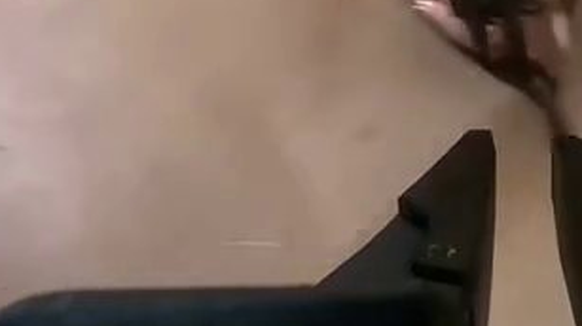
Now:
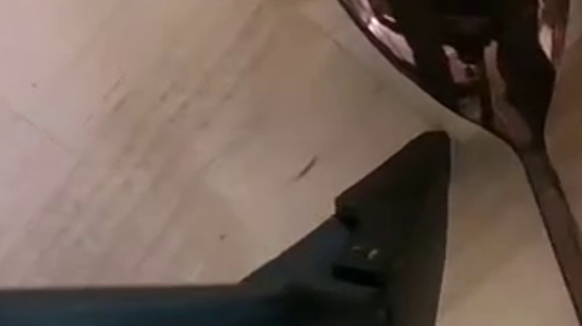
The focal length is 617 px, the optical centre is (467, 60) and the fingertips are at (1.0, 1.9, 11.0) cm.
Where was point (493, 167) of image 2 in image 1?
[524, 125]
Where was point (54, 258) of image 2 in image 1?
[154, 219]
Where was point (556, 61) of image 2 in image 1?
[570, 39]
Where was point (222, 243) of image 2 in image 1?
[296, 202]
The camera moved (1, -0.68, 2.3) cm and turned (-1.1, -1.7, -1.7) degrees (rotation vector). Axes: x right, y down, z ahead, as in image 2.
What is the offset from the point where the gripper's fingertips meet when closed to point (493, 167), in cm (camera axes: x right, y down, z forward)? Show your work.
Same point in image 1: (524, 125)
Lens distortion: small
Without the rotation = (524, 125) rotated by (1.1, 1.7, 1.7) degrees = (541, 115)
Shift in y = 115 - 167 = -52 px
Pixels from centre = 115 - 60 = 55 px
Depth = (focal length * move down - pixels from centre * move ahead) / shift = (617 * (-0.68) - 55 * 2.3) / (-52) = (-419.56 - 126.5) / (-52) = -546.06 / (-52) = 10.5 cm
Right of the camera = (x - centre x) * depth / focal length = (493 - 467) * 10.5 / 617 = 0.4 cm
Down from the camera = (y - centre y) * depth / focal length = (167 - 60) * 10.5 / 617 = 1.8 cm
Offset = (right, down, depth) - fingertips = (0.4, 1.8, 10.5) - (1.0, 1.9, 11.0) = (-0.6, -0.1, -0.5) cm
Between the fingers? yes
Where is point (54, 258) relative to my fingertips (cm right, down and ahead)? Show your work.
Same point in image 1: (154, 219)
Lens distortion: small
Without the rotation = (154, 219) rotated by (1.1, 1.7, 1.7) degrees = (174, 195)
Shift in x = 174 - 54 = 120 px
Pixels from centre = 174 - 467 = -293 px
Depth = (focal length * move right - pixels from centre * move ahead) / shift = (617 * 1 - (-293) * 2.3) / 120 = (617 - (-673.9)) / 120 = 1290.9 / 120 = 10.8 cm
Right of the camera = (x - centre x) * depth / focal length = (54 - 467) * 10.8 / 617 = -7.2 cm
Down from the camera = (y - centre y) * depth / focal length = (258 - 60) * 10.8 / 617 = 3.5 cm
Offset = (right, down, depth) - fingertips = (-7.2, 3.5, 10.8) - (1.0, 1.9, 11.0) = (-8.2, 1.6, -0.2) cm
Between the fingers? no
